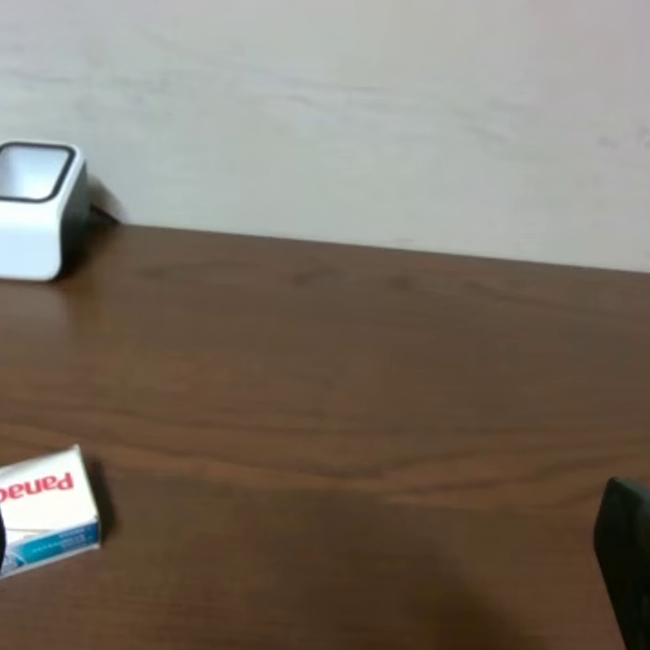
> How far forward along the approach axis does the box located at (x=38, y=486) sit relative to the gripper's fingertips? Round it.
Roughly 14 cm.
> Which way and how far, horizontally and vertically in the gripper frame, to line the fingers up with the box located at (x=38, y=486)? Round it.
Left: 12 cm, down: 11 cm.
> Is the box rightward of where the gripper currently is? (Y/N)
N
